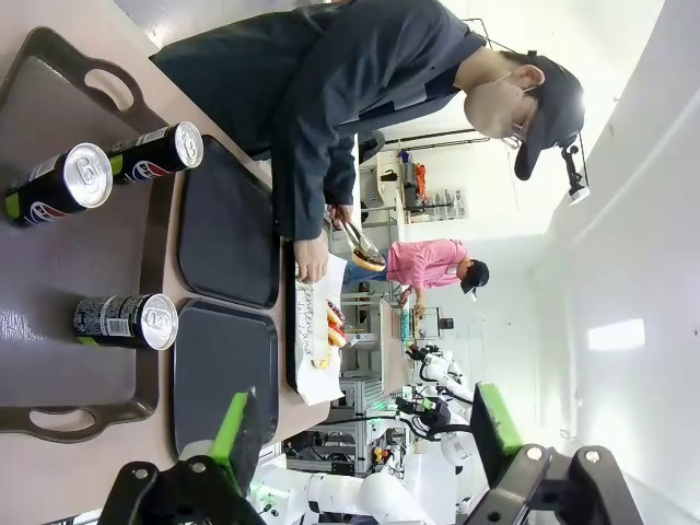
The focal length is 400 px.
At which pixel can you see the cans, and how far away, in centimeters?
[60,186], 23.4 centimeters

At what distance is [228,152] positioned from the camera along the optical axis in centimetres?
68.3

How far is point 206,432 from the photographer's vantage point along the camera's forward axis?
54.9 cm

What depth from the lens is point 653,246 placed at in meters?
2.308

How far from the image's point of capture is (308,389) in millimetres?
893

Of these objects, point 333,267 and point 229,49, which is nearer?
point 229,49

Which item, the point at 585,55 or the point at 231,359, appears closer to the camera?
the point at 231,359

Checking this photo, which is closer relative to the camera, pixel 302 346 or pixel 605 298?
pixel 302 346

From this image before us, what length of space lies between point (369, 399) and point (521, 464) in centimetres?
238.3

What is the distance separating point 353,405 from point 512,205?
2928 mm

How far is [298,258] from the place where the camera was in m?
0.850

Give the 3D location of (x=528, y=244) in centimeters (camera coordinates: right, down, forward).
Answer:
(209.2, -27.5, 430.9)

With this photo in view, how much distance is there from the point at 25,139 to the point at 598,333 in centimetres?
379.6

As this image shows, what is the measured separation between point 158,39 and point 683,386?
3564 mm

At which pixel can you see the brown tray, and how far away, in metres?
(66, 416), 0.310 metres

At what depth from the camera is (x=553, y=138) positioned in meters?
0.653

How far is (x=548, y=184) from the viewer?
384.4 centimetres

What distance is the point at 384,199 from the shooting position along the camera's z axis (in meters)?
3.741

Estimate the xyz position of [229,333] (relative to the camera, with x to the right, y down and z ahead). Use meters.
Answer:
(-0.206, 0.111, 0.651)
